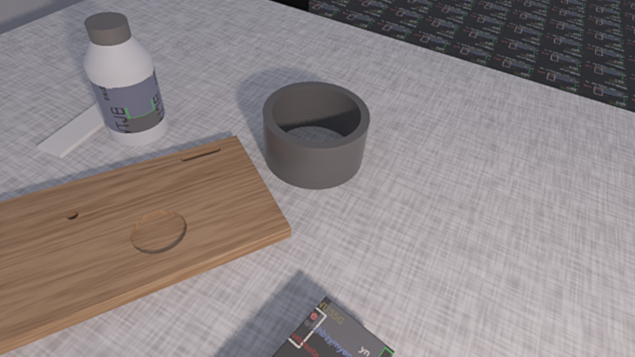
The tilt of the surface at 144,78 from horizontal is 89 deg.
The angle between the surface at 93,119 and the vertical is 90 deg.
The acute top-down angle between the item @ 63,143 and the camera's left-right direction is 68 deg.
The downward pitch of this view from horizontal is 47 deg.
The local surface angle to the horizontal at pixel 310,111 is 90 deg.
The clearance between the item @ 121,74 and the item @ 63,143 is 0.005m.
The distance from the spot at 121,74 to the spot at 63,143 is 0.096m.
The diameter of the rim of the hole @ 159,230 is 0.038m.
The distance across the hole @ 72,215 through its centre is 0.008m.
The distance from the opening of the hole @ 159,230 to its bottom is 0.005m.
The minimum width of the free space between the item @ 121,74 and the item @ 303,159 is 0.095m.
